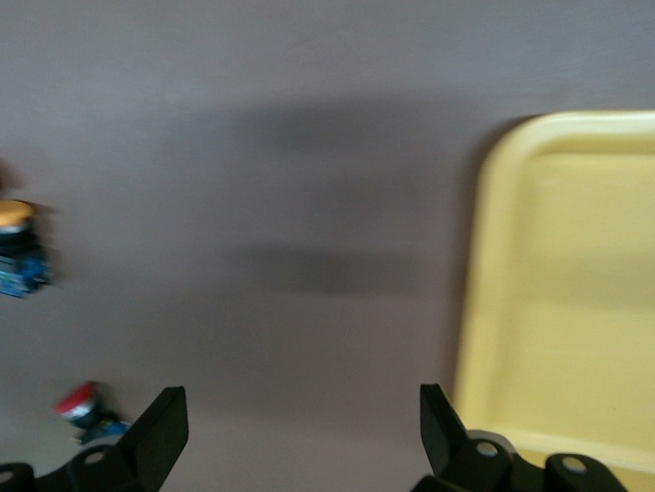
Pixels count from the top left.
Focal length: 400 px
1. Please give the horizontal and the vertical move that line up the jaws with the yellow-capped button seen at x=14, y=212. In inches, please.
left 9.7 inches and up 2.7 inches
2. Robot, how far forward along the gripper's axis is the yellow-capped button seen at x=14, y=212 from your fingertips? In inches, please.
6.7 inches
